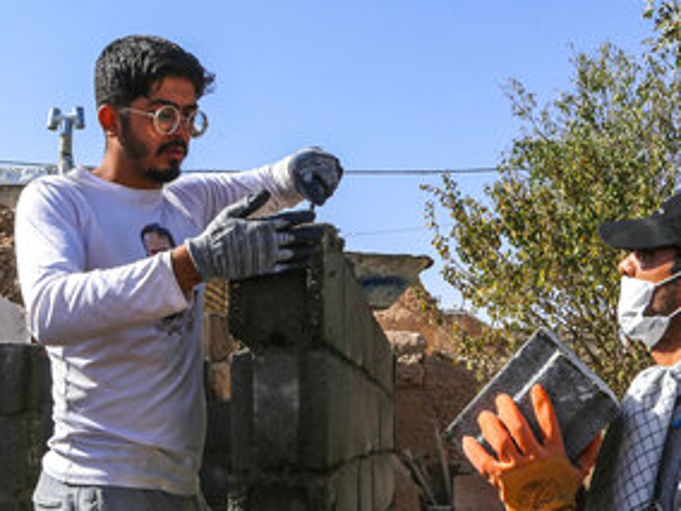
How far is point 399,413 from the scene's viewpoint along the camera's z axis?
36.5ft

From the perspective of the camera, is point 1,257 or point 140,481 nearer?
point 140,481

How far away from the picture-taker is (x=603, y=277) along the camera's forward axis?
947cm

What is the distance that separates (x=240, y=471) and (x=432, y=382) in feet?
30.0

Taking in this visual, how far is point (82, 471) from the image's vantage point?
2497 mm

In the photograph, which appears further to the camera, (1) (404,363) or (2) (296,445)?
(1) (404,363)

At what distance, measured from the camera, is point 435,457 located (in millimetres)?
11100

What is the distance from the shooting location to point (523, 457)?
1764 millimetres

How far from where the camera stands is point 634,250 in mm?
2022

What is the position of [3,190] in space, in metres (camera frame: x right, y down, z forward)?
(-3.17, -0.60, 10.05)

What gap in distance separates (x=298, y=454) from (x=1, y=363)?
2068mm

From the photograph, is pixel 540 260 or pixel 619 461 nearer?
pixel 619 461

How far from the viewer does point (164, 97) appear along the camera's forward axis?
9.13 feet

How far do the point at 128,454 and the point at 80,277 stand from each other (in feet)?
1.54

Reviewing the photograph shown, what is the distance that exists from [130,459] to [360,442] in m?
0.87

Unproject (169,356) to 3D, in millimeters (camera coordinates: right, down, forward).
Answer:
(-421, 250, 2575)

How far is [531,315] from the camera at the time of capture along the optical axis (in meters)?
9.77

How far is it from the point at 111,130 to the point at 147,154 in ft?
0.41

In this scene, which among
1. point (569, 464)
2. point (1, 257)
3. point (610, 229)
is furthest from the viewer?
point (1, 257)

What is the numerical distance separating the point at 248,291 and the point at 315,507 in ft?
1.68

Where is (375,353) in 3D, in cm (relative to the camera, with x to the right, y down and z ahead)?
(13, 36, 377)

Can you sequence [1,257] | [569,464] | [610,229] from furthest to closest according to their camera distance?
[1,257] > [610,229] > [569,464]

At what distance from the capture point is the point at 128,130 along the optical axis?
278 cm
